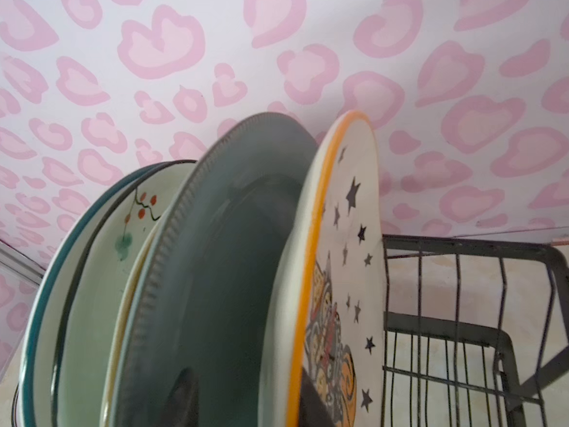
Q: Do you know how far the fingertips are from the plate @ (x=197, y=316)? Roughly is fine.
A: 2cm
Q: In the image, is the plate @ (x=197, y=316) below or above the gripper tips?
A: above
